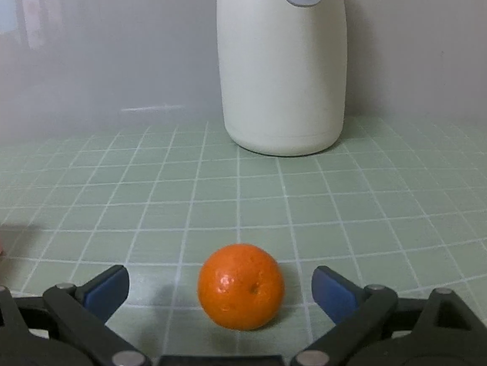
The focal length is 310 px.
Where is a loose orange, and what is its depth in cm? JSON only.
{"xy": [241, 287], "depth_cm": 13.7}
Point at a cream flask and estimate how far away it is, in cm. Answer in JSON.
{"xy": [282, 49], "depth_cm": 23.6}
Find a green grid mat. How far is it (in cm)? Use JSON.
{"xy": [376, 213], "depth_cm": 21.9}
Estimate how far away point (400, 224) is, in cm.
20.4
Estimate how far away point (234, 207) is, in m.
0.240
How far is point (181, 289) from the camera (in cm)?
17.8
